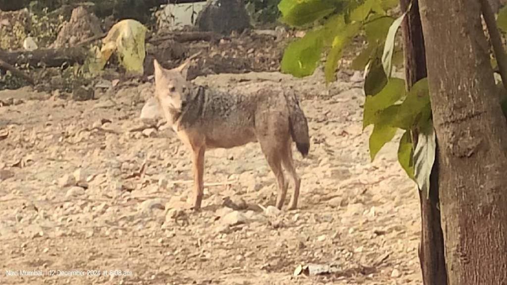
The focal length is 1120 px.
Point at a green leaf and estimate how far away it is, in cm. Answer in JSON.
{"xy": [424, 159], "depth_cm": 228.2}
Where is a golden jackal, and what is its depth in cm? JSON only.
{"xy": [232, 123], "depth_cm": 409.3}
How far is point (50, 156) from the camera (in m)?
3.940
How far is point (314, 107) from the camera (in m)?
3.961
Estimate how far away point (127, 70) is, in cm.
396.6
